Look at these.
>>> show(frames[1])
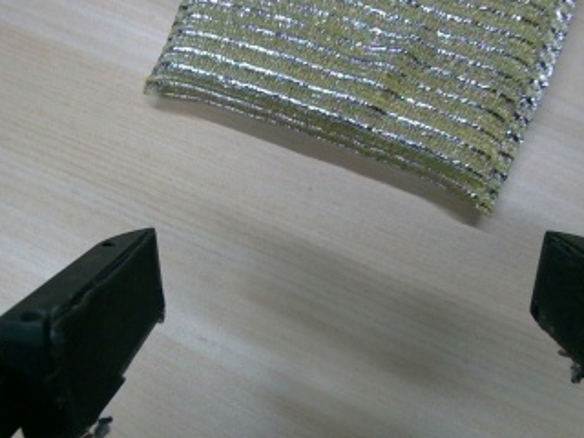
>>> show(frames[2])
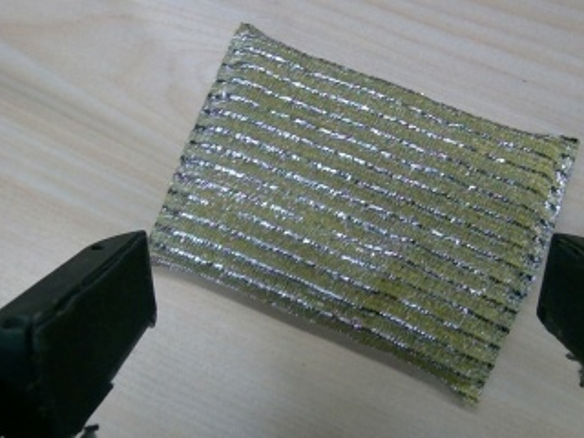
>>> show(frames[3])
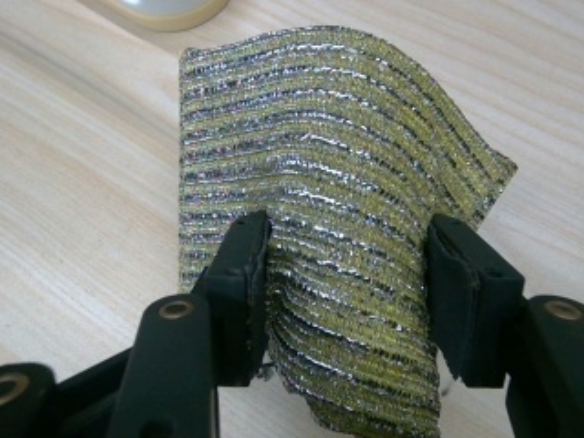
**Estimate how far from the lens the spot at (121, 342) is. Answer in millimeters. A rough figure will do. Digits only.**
167

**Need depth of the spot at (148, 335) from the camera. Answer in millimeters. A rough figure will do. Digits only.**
63

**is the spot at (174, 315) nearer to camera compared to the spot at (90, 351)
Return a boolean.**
true

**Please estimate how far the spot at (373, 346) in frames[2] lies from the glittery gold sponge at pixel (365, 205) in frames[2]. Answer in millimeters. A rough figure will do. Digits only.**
45

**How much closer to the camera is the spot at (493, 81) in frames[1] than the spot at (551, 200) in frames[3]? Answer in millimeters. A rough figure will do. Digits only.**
45

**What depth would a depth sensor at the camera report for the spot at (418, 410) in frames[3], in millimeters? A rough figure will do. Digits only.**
80

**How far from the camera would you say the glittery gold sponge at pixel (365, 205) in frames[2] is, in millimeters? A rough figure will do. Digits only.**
126

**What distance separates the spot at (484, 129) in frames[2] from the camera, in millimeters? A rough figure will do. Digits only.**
128

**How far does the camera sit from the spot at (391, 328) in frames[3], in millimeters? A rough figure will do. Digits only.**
81

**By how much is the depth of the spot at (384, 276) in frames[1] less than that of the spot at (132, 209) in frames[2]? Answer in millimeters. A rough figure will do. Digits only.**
24

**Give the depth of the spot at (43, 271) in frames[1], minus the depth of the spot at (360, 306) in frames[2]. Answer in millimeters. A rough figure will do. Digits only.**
21

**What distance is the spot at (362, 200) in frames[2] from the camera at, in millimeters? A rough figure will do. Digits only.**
126

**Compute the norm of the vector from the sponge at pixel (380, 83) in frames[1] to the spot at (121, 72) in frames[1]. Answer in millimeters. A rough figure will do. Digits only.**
98

